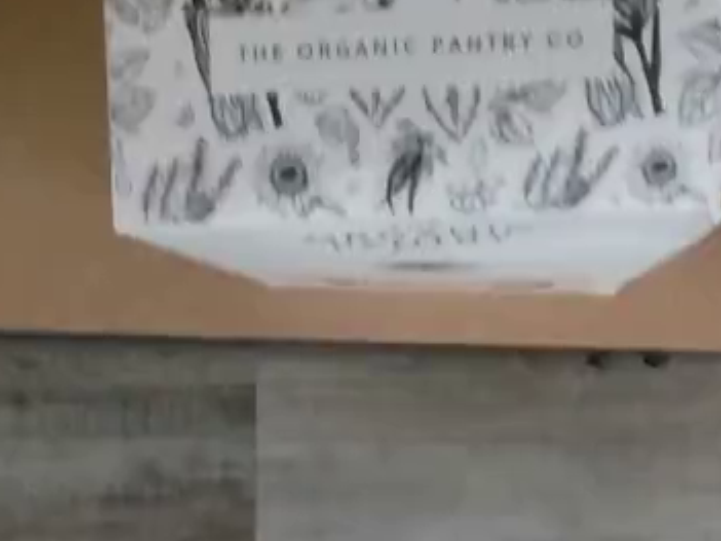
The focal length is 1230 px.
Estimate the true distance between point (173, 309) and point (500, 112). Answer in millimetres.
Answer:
approximately 219 millimetres
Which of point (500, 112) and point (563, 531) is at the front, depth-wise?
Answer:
point (500, 112)
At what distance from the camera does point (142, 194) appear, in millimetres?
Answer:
approximately 246 millimetres
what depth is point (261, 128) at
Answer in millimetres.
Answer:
approximately 242 millimetres
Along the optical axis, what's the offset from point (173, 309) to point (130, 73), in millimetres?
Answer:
approximately -183 millimetres
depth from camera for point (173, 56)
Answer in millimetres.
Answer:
approximately 245 millimetres
